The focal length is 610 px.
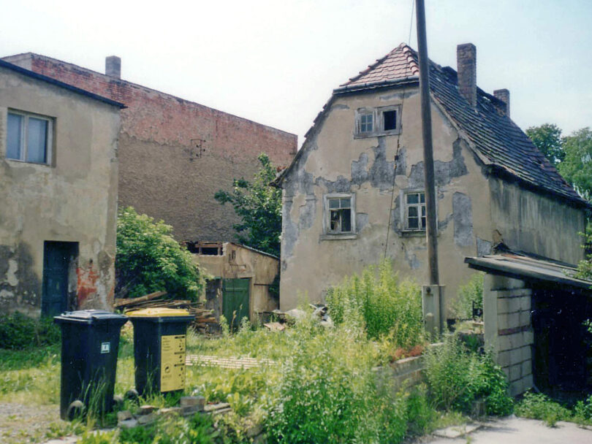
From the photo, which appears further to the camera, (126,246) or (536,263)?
(126,246)

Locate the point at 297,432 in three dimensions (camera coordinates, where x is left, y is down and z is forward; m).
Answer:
(-0.01, 2.45, 7.07)

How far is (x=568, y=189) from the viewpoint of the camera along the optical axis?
71.2ft

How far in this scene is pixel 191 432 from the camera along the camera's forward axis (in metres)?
6.15

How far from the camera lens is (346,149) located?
59.4 ft

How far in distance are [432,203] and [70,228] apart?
8.28 meters

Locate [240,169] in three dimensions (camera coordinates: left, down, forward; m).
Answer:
(2.65, -2.55, 29.23)

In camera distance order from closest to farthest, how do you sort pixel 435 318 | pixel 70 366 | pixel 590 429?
1. pixel 70 366
2. pixel 590 429
3. pixel 435 318

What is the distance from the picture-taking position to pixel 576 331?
13.8 meters

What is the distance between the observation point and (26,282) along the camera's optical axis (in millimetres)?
13023

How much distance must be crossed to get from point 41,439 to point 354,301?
18.6 ft

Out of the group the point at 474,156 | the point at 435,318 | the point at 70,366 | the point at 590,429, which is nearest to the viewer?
the point at 70,366

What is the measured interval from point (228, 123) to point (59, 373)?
2125 cm

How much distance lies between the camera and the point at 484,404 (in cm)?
1030

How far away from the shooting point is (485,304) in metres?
11.4

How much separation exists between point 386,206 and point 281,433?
1107 centimetres

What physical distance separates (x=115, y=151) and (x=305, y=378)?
33.5 ft

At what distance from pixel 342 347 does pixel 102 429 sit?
331 cm

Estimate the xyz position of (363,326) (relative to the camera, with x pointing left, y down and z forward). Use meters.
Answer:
(-1.07, 1.65, 9.62)

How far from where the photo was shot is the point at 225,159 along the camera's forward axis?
28375mm

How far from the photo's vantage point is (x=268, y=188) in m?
24.3

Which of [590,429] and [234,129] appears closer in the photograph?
[590,429]

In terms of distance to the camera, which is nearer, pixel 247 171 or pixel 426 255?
pixel 426 255
